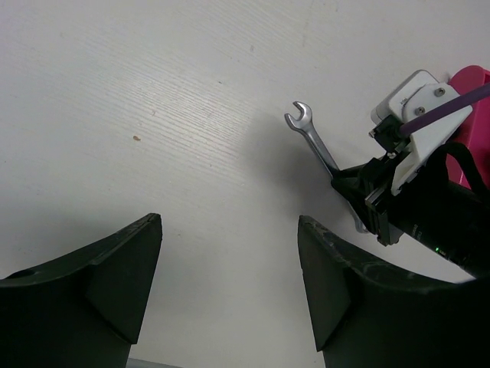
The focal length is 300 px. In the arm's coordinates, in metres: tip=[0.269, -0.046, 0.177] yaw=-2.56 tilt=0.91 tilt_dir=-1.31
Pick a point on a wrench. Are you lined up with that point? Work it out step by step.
Wrench: at (302, 126)
Where the gripper would land, going straight down: (174, 198)
Gap right in the image ~ 0.143 m
Gap up in the image ~ 0.079 m
Image right, in the arm's axes = (cos(yaw), sin(yaw)) = (cos(-2.56), sin(-2.56)) = (-0.836, -0.549)
Image up, in the arm's axes = (-sin(yaw), cos(yaw)) = (0.549, -0.836)
Move = gap right * image right + gap up * image up = 0.143 * (-0.836, -0.549) + 0.079 * (0.549, -0.836) = (-0.076, -0.145) m
Goal = tip + move = (0.269, -0.046) + (-0.076, -0.145) = (0.193, -0.191) m
Length of the move = sqrt((-0.076)**2 + (-0.145)**2) = 0.164 m
Lined up (within 0.02 m)? 0.164 >= 0.02, so no
